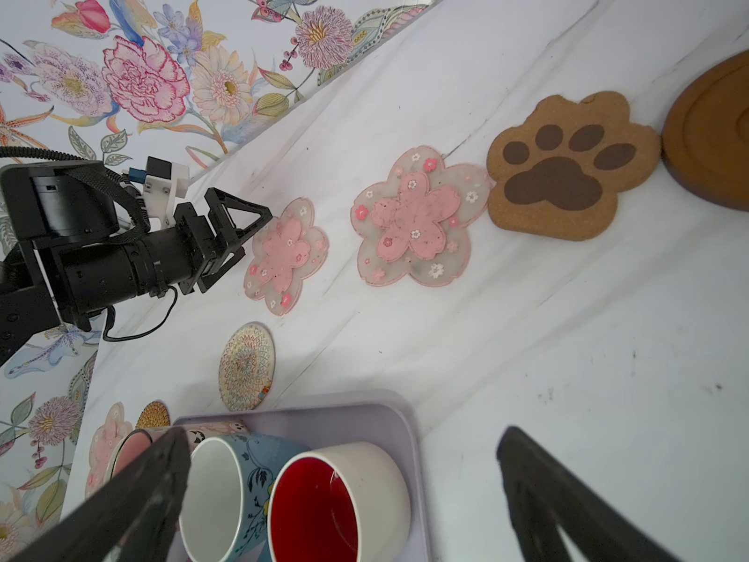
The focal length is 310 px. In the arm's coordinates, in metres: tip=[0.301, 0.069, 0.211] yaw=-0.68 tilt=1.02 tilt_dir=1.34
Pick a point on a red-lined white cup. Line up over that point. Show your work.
Red-lined white cup: pixel (341, 504)
Where the gripper would land: (482, 422)
Error right in the picture ≈ -0.128 m
Error up in the picture ≈ -0.063 m
Picture right, in the arm's axes = (cos(yaw), sin(yaw)) = (cos(-0.68), sin(-0.68)) = (0.778, -0.629)
Picture up, in the arm's axes = (-sin(yaw), cos(yaw)) = (0.629, 0.778)
Move = error right × picture right + error up × picture up = -0.128 × (0.778, -0.629) + (-0.063) × (0.629, 0.778) = (-0.139, 0.031) m
Target = tip + move = (0.301, 0.069) + (-0.139, 0.031) = (0.162, 0.100) m
Distance to move = √((-0.139)² + 0.031²) = 0.142 m
Lined up before moving (within 0.02 m)? 0.142 ≥ 0.02, so no
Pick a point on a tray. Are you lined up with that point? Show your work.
Tray: pixel (319, 426)
Where the gripper would land: (482, 422)
Error right in the picture ≈ -0.157 m
Error up in the picture ≈ -0.005 m
Picture right, in the arm's axes = (cos(yaw), sin(yaw)) = (cos(-0.68), sin(-0.68)) = (0.778, -0.629)
Picture up, in the arm's axes = (-sin(yaw), cos(yaw)) = (0.629, 0.778)
Move = error right × picture right + error up × picture up = -0.157 × (0.778, -0.629) + (-0.005) × (0.629, 0.778) = (-0.125, 0.095) m
Target = tip + move = (0.301, 0.069) + (-0.125, 0.095) = (0.176, 0.164) m
Distance to move = √((-0.125)² + 0.095²) = 0.157 m
Lined up (within 0.02 m)? 0.157 ≥ 0.02, so no
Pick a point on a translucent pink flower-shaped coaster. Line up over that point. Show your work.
Translucent pink flower-shaped coaster: pixel (413, 213)
Where the gripper would land: (482, 422)
Error right in the picture ≈ -0.036 m
Error up in the picture ≈ 0.189 m
Picture right, in the arm's axes = (cos(yaw), sin(yaw)) = (cos(-0.68), sin(-0.68)) = (0.778, -0.629)
Picture up, in the arm's axes = (-sin(yaw), cos(yaw)) = (0.629, 0.778)
Move = error right × picture right + error up × picture up = -0.036 × (0.778, -0.629) + 0.189 × (0.629, 0.778) = (0.091, 0.170) m
Target = tip + move = (0.301, 0.069) + (0.091, 0.170) = (0.392, 0.239) m
Distance to move = √(0.091² + 0.170²) = 0.193 m
Lined up before moving (within 0.02 m)? 0.193 ≥ 0.02, so no
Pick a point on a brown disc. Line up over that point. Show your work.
Brown disc: pixel (712, 120)
Where the gripper would land: (482, 422)
Error right in the picture ≈ 0.180 m
Error up in the picture ≈ 0.174 m
Picture right, in the arm's axes = (cos(yaw), sin(yaw)) = (cos(-0.68), sin(-0.68)) = (0.778, -0.629)
Picture up, in the arm's axes = (-sin(yaw), cos(yaw)) = (0.629, 0.778)
Move = error right × picture right + error up × picture up = 0.180 × (0.778, -0.629) + 0.174 × (0.629, 0.778) = (0.249, 0.022) m
Target = tip + move = (0.301, 0.069) + (0.249, 0.022) = (0.550, 0.091) m
Distance to move = √(0.249² + 0.022²) = 0.250 m
Lined up before moving (within 0.02 m)? 0.250 ≥ 0.02, so no
